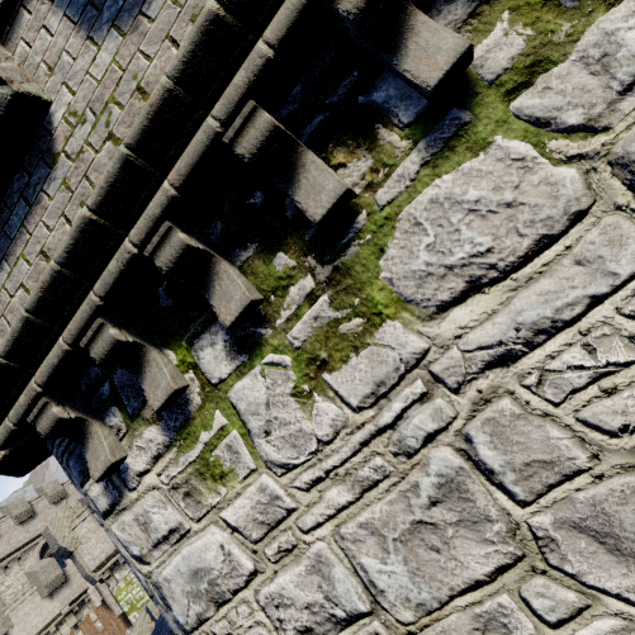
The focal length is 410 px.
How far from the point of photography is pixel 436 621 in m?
2.88

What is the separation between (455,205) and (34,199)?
3.13m

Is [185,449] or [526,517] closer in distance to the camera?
[526,517]

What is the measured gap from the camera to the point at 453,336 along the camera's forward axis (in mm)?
2608

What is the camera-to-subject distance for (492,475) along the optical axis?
2.64 metres

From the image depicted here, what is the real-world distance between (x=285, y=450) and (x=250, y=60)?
267 centimetres

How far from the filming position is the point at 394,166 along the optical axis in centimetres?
258

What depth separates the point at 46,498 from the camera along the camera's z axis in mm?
34562

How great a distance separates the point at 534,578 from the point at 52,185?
13.9 feet

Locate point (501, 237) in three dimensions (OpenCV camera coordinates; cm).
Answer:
(107, -48, 245)

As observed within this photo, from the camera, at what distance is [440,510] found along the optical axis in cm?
277

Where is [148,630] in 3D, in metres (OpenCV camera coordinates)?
(-4.46, 8.20, 10.84)

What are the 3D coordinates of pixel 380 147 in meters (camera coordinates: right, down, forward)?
(0.40, -1.10, 2.60)

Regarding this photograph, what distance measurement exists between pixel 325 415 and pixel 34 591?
116 ft

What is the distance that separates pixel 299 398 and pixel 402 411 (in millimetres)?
728

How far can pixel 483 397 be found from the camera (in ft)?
8.52

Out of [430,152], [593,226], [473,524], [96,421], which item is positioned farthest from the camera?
[96,421]

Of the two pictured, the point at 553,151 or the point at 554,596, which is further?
the point at 554,596

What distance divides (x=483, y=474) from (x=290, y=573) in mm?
1667

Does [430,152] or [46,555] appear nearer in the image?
[430,152]

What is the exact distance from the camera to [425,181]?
254cm

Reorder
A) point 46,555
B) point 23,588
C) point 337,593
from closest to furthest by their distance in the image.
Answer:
point 337,593 → point 23,588 → point 46,555

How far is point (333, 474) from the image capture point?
2.99 meters
